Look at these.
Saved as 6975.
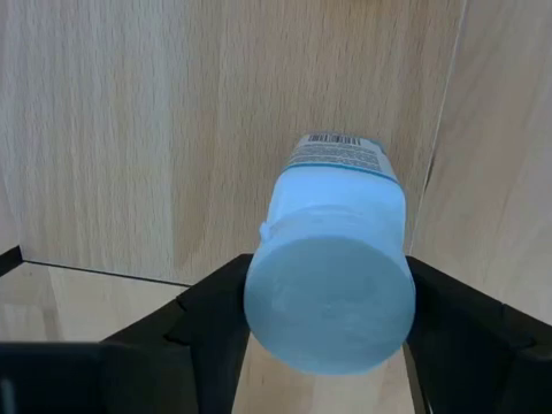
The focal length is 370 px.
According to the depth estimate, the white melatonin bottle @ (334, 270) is 77 mm from the camera.
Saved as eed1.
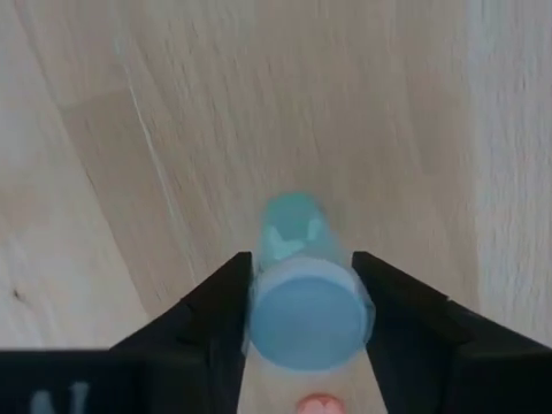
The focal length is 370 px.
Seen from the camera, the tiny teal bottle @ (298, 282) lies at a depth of 81 mm.
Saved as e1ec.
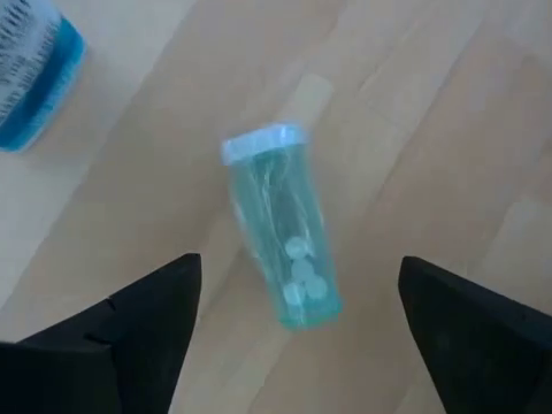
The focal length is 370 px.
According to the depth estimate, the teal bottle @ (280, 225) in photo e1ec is 127 mm from the camera.
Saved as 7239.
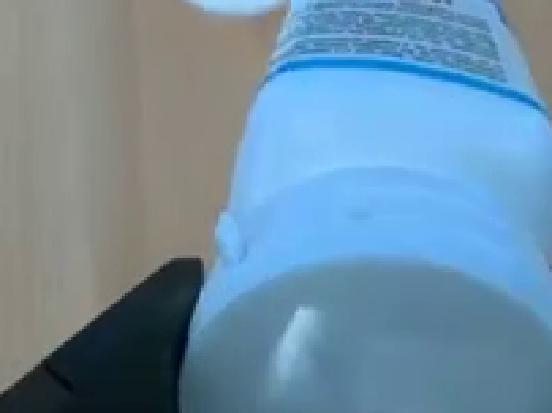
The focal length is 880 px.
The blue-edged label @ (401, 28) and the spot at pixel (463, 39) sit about 9 mm from each other.
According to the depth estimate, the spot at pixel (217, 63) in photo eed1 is 120 mm from the camera.
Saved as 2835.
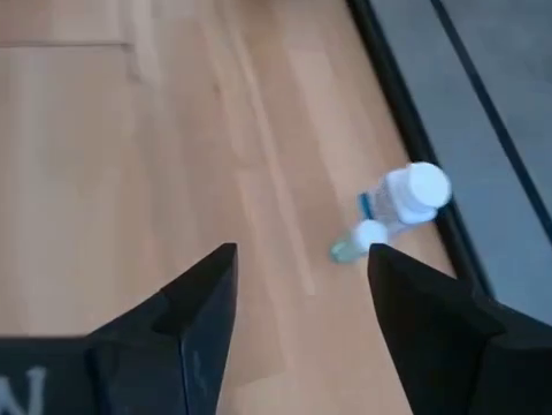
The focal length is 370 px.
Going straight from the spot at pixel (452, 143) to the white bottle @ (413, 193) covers 1481 mm.
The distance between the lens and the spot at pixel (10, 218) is 252 mm.
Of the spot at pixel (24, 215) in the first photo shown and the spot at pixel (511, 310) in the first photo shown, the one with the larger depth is the spot at pixel (24, 215) in the first photo shown.
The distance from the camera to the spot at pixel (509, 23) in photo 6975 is 164 mm.
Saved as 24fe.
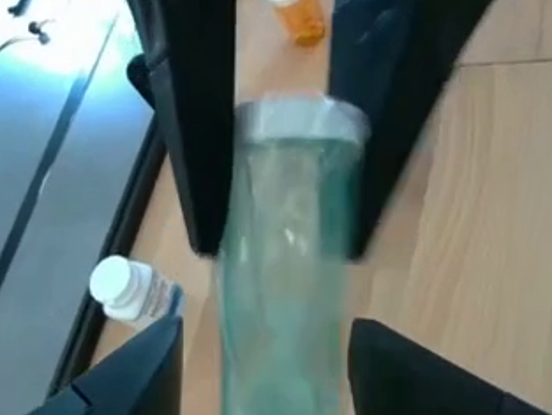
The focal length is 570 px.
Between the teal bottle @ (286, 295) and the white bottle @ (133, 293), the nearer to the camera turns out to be the teal bottle.
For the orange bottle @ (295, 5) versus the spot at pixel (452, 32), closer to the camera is the spot at pixel (452, 32).
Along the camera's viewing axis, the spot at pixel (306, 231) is 100 mm out.
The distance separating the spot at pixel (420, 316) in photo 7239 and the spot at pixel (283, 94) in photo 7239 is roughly 37 mm.
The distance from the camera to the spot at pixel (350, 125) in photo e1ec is 137 mm.
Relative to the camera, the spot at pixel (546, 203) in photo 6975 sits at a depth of 190 mm.
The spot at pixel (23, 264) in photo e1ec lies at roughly 126 mm from the camera.
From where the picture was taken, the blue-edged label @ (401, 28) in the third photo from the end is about 114 mm away.
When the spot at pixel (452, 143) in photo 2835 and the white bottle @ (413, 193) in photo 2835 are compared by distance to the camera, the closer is the white bottle @ (413, 193) in photo 2835.
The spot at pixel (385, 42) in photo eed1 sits 117 mm from the camera.
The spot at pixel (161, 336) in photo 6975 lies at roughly 62 mm from the camera.
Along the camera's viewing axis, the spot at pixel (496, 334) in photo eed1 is 62 mm out.
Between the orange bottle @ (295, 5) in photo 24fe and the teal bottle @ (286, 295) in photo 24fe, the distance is 493 mm.
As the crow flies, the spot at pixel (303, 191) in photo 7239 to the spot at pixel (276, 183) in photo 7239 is 7 mm.
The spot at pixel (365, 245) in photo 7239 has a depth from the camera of 78 mm.
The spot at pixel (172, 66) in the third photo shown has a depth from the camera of 131 mm.
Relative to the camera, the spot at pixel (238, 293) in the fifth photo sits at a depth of 321 mm.
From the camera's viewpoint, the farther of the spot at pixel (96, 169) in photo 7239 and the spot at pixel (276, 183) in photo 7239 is the spot at pixel (96, 169) in photo 7239.
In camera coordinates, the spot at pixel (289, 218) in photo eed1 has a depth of 138 mm.
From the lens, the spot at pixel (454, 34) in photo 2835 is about 1851 mm away.
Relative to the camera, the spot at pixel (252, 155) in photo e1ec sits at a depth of 123 mm.
